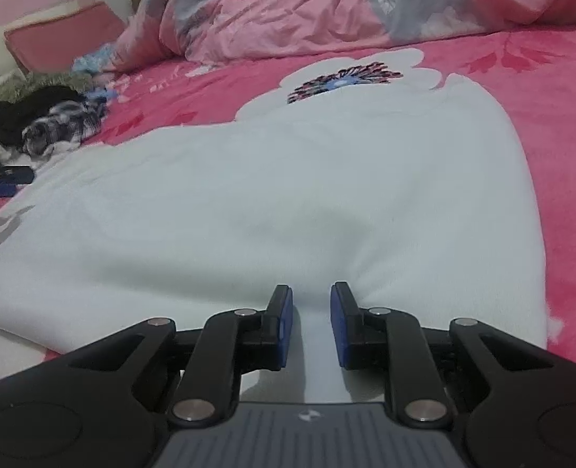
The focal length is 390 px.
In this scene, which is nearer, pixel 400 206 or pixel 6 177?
pixel 400 206

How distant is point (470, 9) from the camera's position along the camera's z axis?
17.37 inches

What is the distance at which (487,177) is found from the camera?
168 mm

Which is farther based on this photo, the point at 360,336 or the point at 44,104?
the point at 44,104

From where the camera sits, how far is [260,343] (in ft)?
0.298

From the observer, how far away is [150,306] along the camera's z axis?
0.563ft

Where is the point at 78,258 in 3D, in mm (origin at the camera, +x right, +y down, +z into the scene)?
(-123, 16, 209)

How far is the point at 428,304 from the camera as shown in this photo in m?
0.131

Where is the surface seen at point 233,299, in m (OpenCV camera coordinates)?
(-0.022, 0.027, 0.162)

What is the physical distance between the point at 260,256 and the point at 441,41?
18.46 inches

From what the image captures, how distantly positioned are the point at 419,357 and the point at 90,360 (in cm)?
6.8

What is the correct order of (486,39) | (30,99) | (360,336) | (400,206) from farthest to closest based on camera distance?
(30,99), (486,39), (400,206), (360,336)

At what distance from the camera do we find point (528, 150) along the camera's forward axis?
21.2 centimetres

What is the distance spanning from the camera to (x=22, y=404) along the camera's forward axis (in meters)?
0.052

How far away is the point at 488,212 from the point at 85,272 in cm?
20.5

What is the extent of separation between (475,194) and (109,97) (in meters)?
0.887

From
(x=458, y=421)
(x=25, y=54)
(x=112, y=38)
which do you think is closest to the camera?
(x=458, y=421)

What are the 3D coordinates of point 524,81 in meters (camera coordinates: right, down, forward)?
(0.226, -0.144, 0.309)

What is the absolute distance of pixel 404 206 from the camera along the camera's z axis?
0.558 feet

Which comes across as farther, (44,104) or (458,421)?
(44,104)

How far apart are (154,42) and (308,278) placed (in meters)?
1.172

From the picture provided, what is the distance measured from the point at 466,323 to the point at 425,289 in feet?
0.155

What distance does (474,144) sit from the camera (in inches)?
7.49
